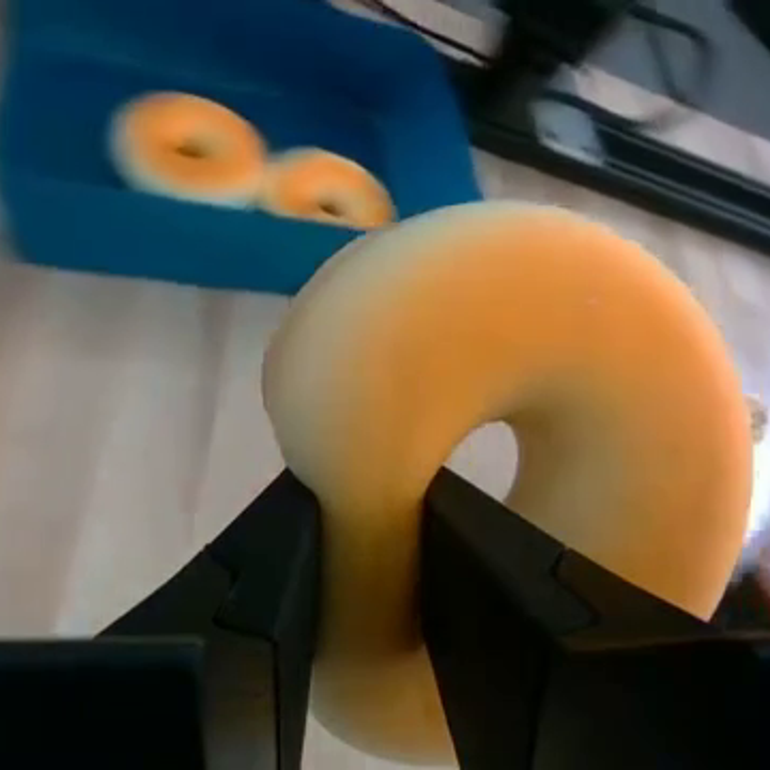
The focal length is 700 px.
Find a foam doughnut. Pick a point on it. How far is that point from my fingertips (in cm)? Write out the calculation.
Where the fingertips would meet: at (380, 501), depth ≈ 10.9 cm
Foam doughnut: at (189, 150), depth ≈ 37.7 cm
Forward = object depth − fingertip depth = 37.7 − 10.9 = 26.8 cm
Right of the fingertips ≈ -7.7 cm
Down from the fingertips ≈ -14.4 cm
Total distance = √(forward² + right² + down²) = √(26.8² + (-7.7)² + (-14.4)²) = 31.4 cm
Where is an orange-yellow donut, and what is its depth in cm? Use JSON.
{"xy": [321, 189], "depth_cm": 40.0}
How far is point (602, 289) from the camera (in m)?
0.094
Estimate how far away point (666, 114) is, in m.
0.658
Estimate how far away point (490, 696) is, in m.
0.073
